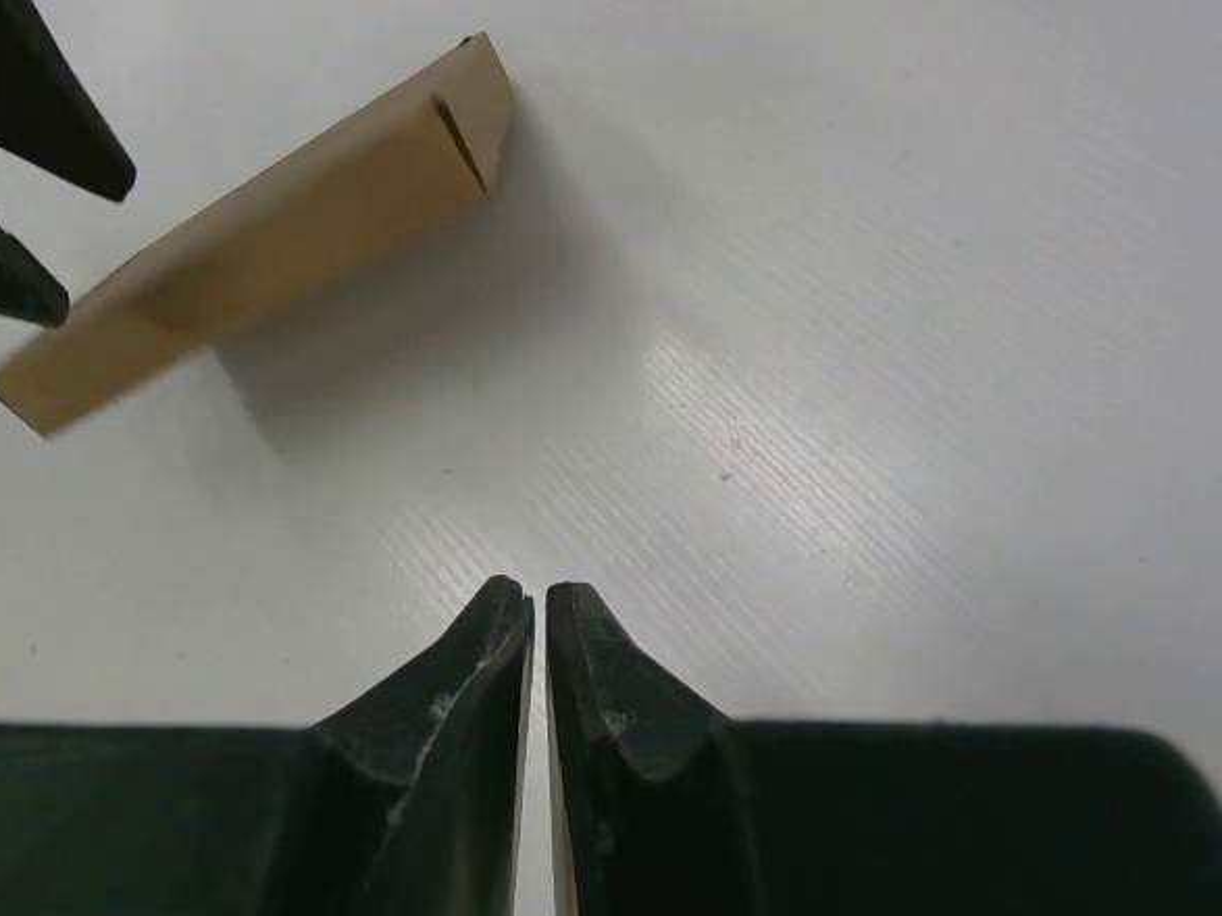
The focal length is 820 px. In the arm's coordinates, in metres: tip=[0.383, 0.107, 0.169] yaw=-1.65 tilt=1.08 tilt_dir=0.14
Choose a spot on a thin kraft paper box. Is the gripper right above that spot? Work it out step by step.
Thin kraft paper box: pixel (404, 165)
Spot straight below the gripper: (710, 614)
Gap right in the picture ≈ -0.076 m
Gap up in the picture ≈ 0.140 m
Picture right, in the arm's axes = (cos(yaw), sin(yaw)) = (cos(-1.65), sin(-1.65)) = (-0.079, -0.997)
Picture up, in the arm's axes = (-sin(yaw), cos(yaw)) = (0.997, -0.079)
Move = gap right * picture right + gap up * picture up = -0.076 * (-0.079, -0.997) + 0.140 * (0.997, -0.079) = (0.146, 0.065) m
Goal = tip + move = (0.383, 0.107) + (0.146, 0.065) = (0.529, 0.172) m
Distance to move = sqrt(0.146^2 + 0.065^2) = 0.160 m
Lined up (within 0.02 m)? 0.160 >= 0.02, so no
